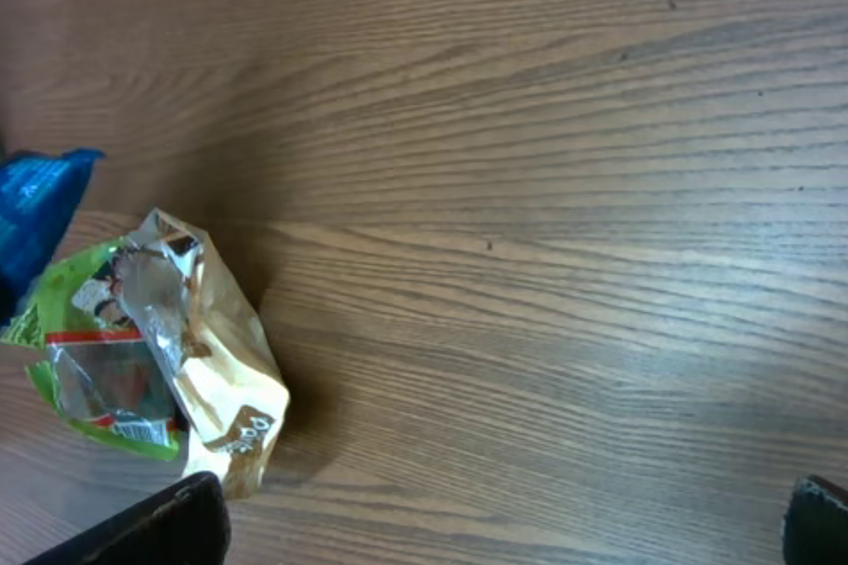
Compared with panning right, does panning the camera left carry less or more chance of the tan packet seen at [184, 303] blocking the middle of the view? More.
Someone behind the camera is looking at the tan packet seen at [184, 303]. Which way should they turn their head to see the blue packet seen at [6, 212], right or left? Left.
